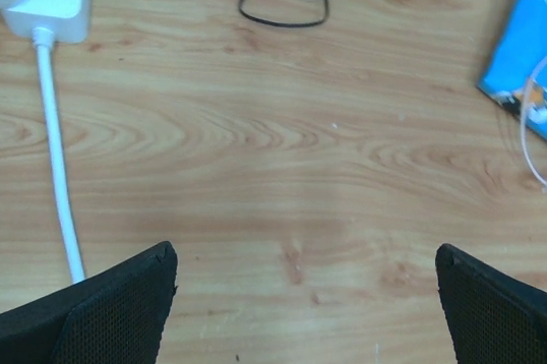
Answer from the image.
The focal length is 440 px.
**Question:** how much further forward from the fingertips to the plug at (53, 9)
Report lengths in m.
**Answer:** 0.181 metres

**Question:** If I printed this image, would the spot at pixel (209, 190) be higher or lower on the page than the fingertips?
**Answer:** higher

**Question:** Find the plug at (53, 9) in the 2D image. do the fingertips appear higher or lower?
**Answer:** lower

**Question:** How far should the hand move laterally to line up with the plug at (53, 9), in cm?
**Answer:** left 16.2 centimetres

